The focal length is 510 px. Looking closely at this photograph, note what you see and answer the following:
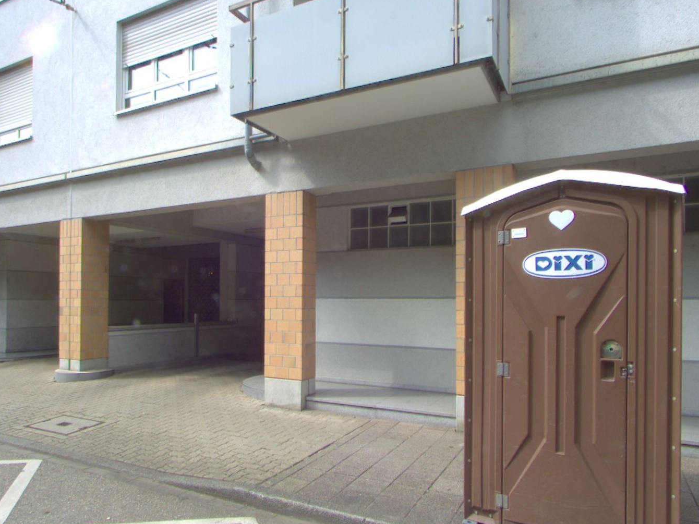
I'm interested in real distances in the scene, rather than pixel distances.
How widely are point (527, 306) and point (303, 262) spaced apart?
3906 mm

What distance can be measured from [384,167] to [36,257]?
10.4 m

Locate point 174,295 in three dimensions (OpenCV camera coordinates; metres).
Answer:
(-6.05, 1.10, 17.09)

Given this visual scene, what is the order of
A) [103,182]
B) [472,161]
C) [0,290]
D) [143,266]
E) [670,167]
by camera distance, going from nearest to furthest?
[472,161]
[670,167]
[103,182]
[0,290]
[143,266]

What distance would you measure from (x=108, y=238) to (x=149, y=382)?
2816 mm

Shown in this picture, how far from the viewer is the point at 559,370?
10.0 ft

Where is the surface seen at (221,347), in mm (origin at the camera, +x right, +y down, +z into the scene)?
(-3102, 1993, 12068)

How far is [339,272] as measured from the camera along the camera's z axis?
7955 millimetres

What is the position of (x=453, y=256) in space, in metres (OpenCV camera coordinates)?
(1.41, -0.06, 7.25)

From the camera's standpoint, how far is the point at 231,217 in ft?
35.7

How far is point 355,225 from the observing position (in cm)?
808

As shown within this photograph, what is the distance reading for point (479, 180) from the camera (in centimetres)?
584

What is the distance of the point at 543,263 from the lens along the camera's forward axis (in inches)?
125

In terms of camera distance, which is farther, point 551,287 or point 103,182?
point 103,182

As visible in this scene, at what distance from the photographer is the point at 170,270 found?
16670mm

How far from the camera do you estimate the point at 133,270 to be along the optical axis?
49.9ft

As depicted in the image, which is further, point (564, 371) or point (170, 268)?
point (170, 268)

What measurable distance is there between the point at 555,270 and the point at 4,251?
508 inches

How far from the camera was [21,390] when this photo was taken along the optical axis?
7585 millimetres

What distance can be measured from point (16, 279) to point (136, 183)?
20.5 feet

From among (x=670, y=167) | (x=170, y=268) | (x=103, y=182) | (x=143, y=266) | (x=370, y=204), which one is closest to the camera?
(x=670, y=167)

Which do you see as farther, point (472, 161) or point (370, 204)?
point (370, 204)

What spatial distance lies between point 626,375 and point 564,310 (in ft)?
1.48
